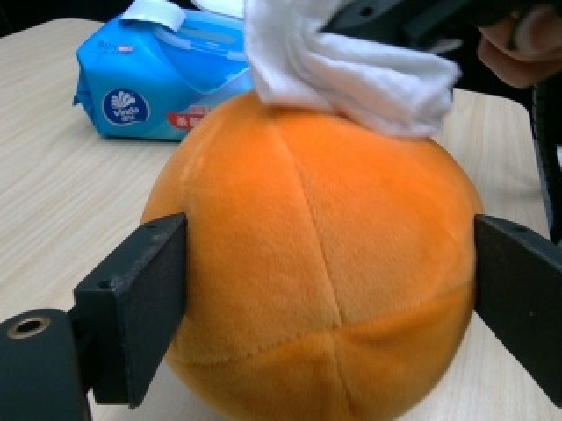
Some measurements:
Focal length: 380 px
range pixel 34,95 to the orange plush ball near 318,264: 40 cm
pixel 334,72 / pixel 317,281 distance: 5 cm
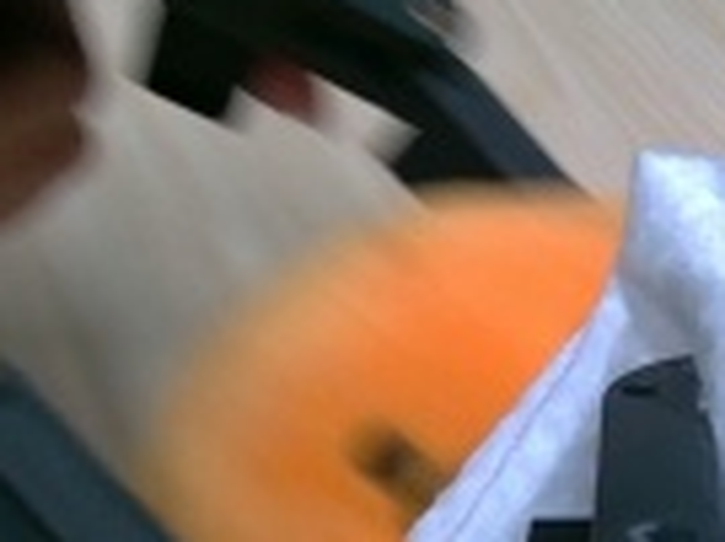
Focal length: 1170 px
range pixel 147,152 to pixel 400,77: 16 cm
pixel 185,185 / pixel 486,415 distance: 22 cm
